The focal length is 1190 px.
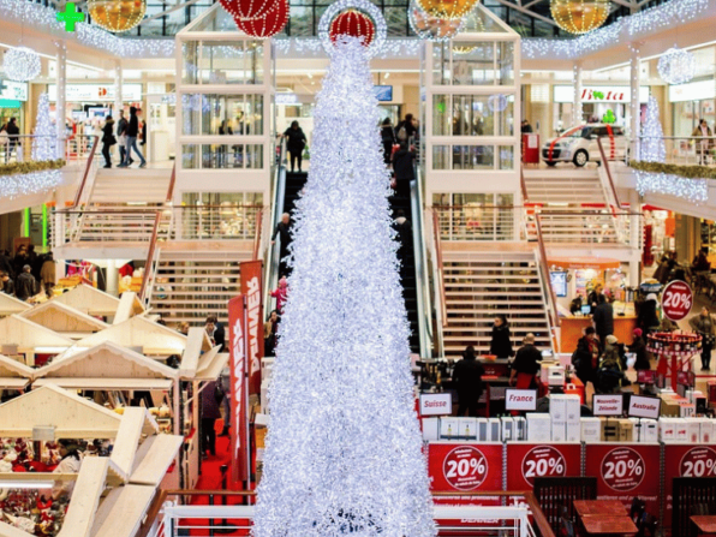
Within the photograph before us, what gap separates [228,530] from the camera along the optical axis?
11159mm

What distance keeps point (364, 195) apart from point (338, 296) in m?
0.68

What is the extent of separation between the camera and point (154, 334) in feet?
41.4

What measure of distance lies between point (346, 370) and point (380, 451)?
1.70 feet

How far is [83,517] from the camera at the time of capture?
6968 mm

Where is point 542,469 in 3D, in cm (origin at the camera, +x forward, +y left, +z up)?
(1145, -177, -192)

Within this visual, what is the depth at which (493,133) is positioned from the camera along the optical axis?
2247 cm

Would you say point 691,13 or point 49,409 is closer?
point 49,409

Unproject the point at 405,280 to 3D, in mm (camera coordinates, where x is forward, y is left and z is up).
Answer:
(20591, -821, -207)

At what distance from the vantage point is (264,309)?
1886cm

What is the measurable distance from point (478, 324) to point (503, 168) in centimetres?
462

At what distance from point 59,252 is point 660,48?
13.2 m

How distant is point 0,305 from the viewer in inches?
595

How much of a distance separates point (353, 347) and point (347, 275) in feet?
1.44

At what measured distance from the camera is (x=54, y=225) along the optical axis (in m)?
22.3

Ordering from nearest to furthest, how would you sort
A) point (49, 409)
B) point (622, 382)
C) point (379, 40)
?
point (49, 409), point (622, 382), point (379, 40)

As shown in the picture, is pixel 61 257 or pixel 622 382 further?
pixel 61 257

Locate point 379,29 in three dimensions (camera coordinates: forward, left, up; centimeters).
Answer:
(2302, -41, 465)

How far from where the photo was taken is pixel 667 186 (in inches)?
868

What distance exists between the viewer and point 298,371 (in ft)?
23.8

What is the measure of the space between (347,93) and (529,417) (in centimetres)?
459

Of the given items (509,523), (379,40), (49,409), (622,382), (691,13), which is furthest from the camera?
(379,40)

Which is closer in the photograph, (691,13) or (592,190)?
(691,13)
